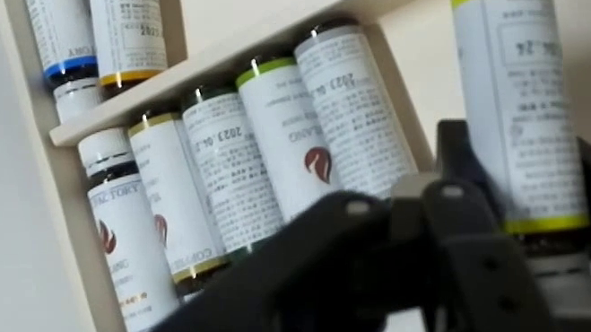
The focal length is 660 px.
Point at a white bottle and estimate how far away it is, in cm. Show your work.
Position in the image: (521, 99)
Edge pixels: (472, 150), (574, 132)
Span in pixels = √((574 - 472)² + (150 - 132)²) = 104 px
Actual span ≈ 2.3 cm
Depth = focal length × actual span / span in pixels = 660 × 2.3 / 104 = 14.6 cm
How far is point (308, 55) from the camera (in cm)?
21.1
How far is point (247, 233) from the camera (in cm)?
21.5
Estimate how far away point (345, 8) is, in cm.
21.4
